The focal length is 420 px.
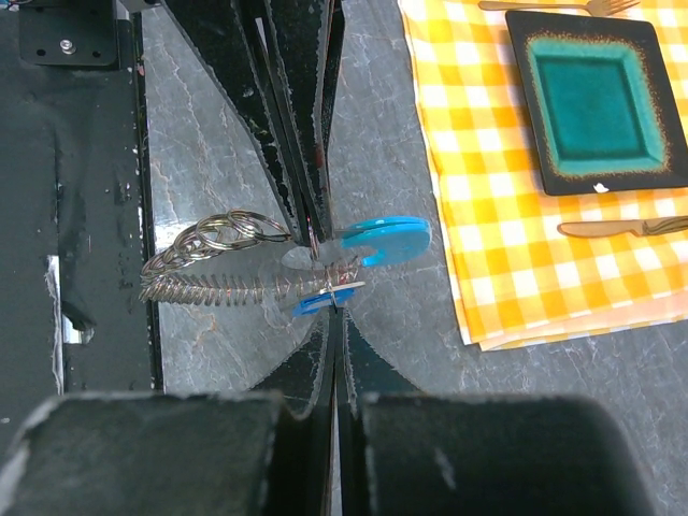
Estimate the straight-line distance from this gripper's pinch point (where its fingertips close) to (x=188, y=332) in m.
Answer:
0.220

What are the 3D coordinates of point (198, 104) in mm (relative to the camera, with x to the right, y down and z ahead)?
(-127, -136, 369)

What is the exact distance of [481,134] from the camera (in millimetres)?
428

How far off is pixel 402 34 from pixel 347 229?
36.7cm

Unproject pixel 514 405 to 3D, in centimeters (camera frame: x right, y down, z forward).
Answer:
(1.4, 1.2, 3.4)

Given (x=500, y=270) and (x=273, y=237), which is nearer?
(x=273, y=237)

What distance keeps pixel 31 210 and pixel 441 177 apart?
1.138 feet

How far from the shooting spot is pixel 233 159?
36.7cm

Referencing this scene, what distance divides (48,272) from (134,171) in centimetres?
10.1

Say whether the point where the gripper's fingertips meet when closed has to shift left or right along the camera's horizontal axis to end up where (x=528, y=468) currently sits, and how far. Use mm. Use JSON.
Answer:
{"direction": "right", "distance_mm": 16}

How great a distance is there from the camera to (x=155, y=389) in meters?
0.317

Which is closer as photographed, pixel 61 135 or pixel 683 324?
pixel 61 135

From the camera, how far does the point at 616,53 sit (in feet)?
1.590

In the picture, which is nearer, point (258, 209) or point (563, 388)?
point (258, 209)

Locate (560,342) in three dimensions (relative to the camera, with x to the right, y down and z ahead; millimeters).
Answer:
(214, 82, 409)

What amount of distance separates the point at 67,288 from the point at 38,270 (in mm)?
25

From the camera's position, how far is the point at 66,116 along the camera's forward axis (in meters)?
0.337

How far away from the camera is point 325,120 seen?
135mm

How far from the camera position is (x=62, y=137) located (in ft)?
1.095

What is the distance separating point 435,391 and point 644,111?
1.333 ft

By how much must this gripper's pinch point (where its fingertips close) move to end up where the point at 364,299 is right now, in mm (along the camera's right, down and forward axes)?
(22, 15, 221)

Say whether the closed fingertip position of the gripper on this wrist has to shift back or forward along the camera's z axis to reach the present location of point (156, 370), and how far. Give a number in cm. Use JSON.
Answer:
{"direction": "forward", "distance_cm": 17.1}

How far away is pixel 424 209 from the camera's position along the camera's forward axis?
0.401 metres

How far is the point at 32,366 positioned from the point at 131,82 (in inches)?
9.42

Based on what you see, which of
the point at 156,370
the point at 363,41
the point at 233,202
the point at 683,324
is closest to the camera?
the point at 156,370

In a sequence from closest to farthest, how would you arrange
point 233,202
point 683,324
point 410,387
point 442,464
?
point 442,464 → point 410,387 → point 233,202 → point 683,324

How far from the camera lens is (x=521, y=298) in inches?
15.82
